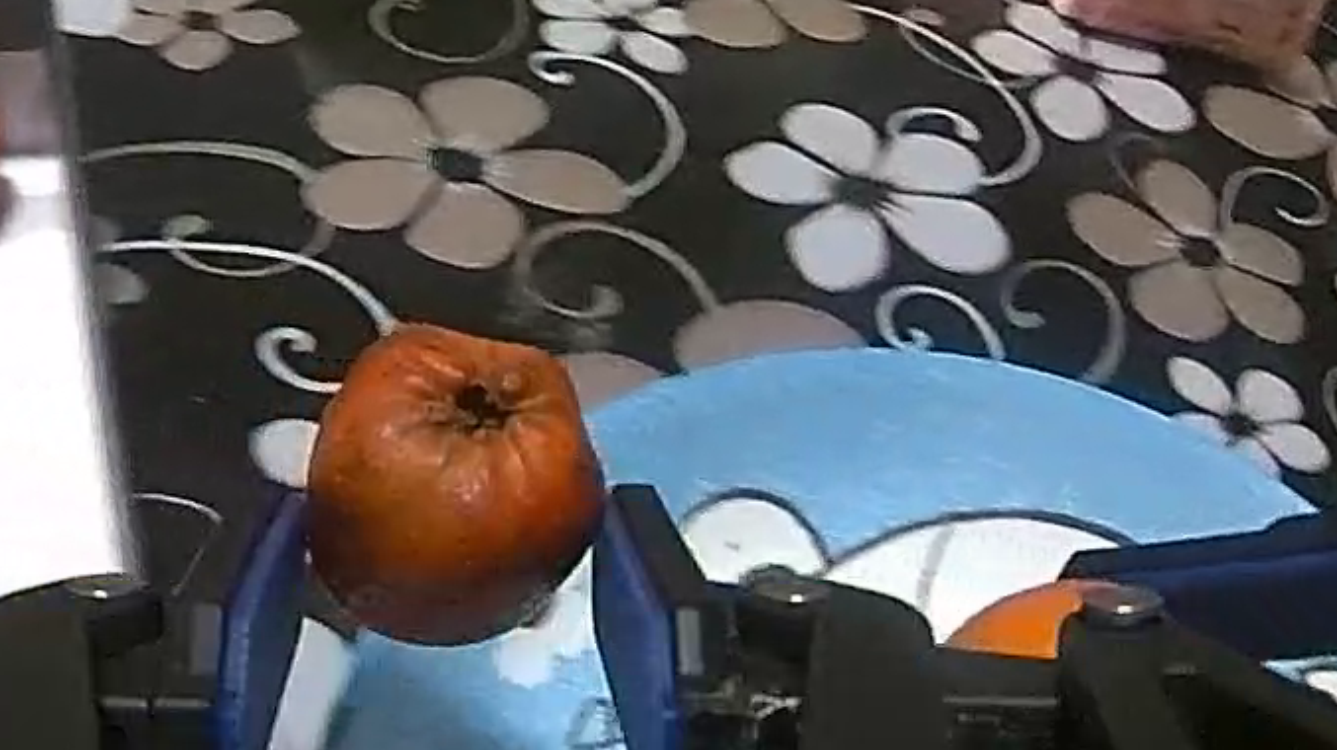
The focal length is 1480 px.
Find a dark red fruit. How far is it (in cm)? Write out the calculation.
Position in the image: (451, 480)
Edges: (422, 645), (484, 337)
Span in the image = sqrt((484 - 422)^2 + (645 - 337)^2) = 314 px
Real span: about 3.4 cm
Distance from the camera = focal length * real span / span in the image = 1480 * 3.4 / 314 = 16.0 cm
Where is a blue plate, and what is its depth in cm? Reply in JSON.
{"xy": [891, 441], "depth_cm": 25.8}
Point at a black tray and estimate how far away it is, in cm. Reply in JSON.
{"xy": [72, 204], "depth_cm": 25.6}
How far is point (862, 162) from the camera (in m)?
0.37
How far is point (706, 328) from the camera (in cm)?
31.2
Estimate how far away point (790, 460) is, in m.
0.26
